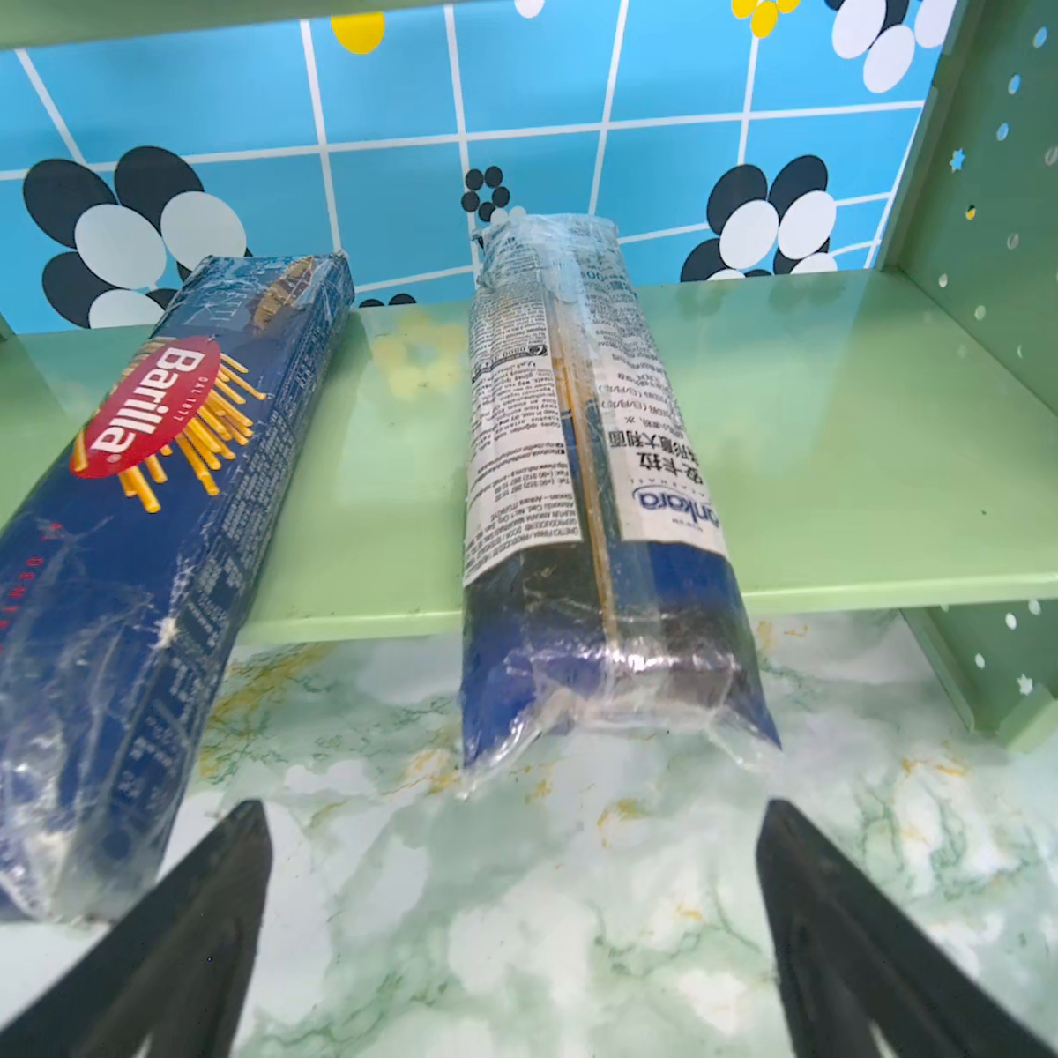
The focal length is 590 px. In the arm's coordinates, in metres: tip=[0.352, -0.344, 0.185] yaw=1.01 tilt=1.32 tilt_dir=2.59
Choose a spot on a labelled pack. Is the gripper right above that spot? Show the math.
Labelled pack: pixel (586, 512)
Spot straight below the gripper: (521, 1040)
Offset right in the picture ~ 0.024 m
Offset up in the picture ~ 0.081 m
Picture right, in the arm's axes = (cos(yaw), sin(yaw)) = (cos(1.01), sin(1.01)) = (0.532, 0.847)
Picture up, in the arm's axes = (-sin(yaw), cos(yaw)) = (-0.847, 0.532)
Move = offset right * picture right + offset up * picture up = 0.024 * (0.532, 0.847) + 0.081 * (-0.847, 0.532) = (-0.056, 0.063) m
Target = tip + move = (0.352, -0.344) + (-0.056, 0.063) = (0.296, -0.281) m
Length of the move = sqrt((-0.056)**2 + 0.063**2) = 0.084 m
Lined up (within 0.02 m)? 0.084 >= 0.02, so no
